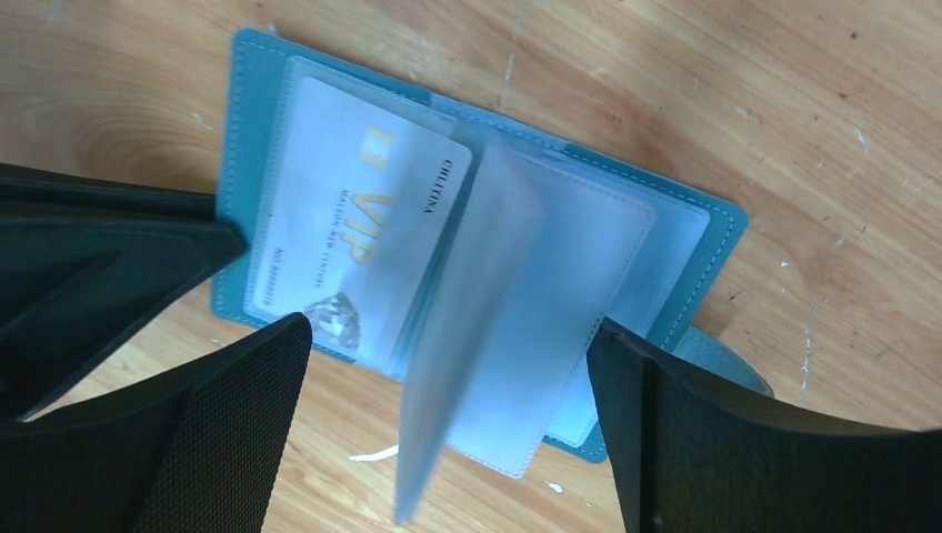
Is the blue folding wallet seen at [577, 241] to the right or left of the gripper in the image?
right

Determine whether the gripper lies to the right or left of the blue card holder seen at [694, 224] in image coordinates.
left

